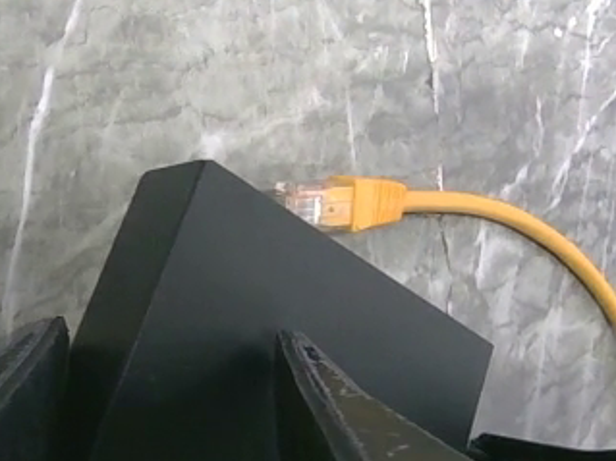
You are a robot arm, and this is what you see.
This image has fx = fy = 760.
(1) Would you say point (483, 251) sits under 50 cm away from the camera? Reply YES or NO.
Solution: YES
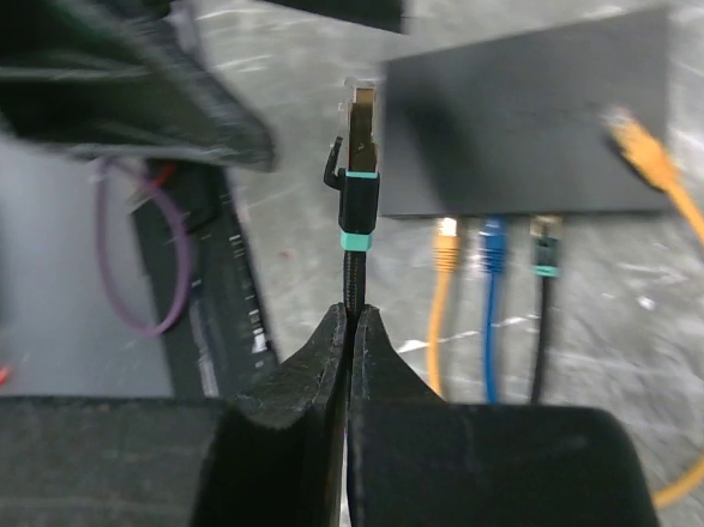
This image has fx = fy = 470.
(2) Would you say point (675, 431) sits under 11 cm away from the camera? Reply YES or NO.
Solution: NO
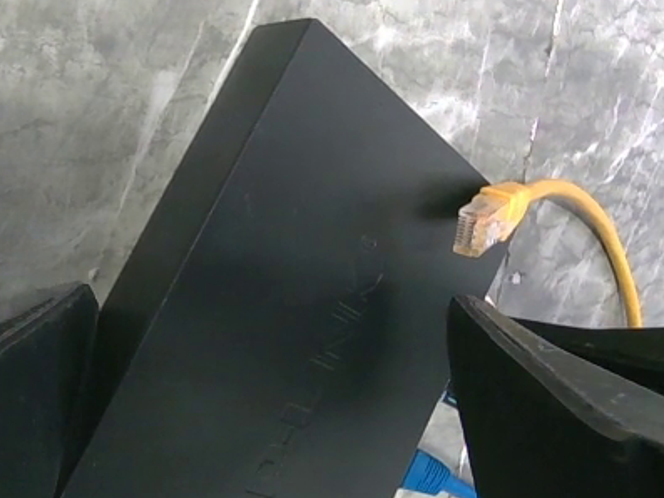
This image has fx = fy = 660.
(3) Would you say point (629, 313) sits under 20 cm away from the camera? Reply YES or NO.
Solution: NO
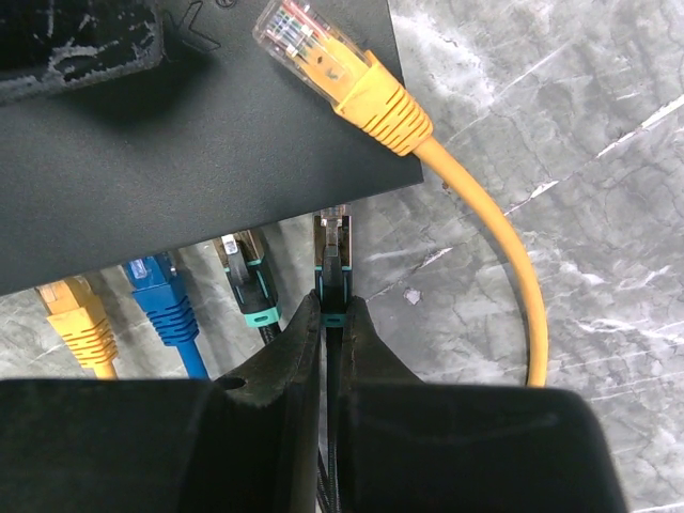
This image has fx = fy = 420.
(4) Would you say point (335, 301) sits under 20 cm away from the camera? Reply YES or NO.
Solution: YES
